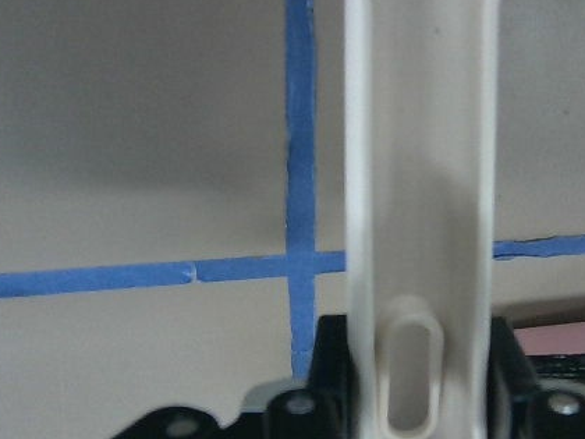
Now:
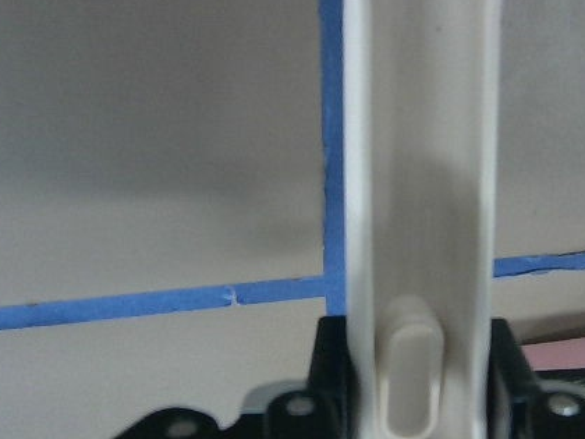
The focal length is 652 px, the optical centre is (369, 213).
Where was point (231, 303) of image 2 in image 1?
[192, 280]
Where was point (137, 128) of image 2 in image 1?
[97, 98]
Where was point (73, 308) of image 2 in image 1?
[29, 281]
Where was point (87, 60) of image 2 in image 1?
[46, 27]
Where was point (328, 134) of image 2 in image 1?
[291, 111]
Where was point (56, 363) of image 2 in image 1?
[12, 336]
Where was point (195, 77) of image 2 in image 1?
[157, 48]
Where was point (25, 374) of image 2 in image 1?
out of view
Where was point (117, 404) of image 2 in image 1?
[74, 381]
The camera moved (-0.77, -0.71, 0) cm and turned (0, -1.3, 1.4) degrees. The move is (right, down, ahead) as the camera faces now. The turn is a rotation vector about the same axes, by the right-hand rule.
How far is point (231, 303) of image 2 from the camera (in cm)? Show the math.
Match in image 1: (192, 280)
Lens distortion: small
Without the rotation = (192, 280) rotated by (0, 1.3, -1.4) degrees = (209, 284)
Disparity in x = 209 − 231 = -22 px
Pixels from centre = 209 − 369 = -160 px
Depth = (focal length × move right − pixels from centre × move ahead) ÷ disparity = (652 × (-0.77) − (-160) × 0) ÷ (-22) = (-502.04 − 0) ÷ (-22) = -502.04 ÷ (-22) = 22.8 cm
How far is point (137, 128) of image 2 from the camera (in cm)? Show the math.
Match in image 1: (97, 98)
Lens distortion: small
Without the rotation = (97, 98) rotated by (0, 1.3, -1.4) degrees = (112, 105)
Disparity in x = 112 − 137 = -25 px
Pixels from centre = 112 − 369 = -257 px
Depth = (focal length × move right − pixels from centre × move ahead) ÷ disparity = (652 × (-0.77) − (-257) × 0) ÷ (-25) = (-502.04 − 0) ÷ (-25) = -502.04 ÷ (-25) = 20.1 cm
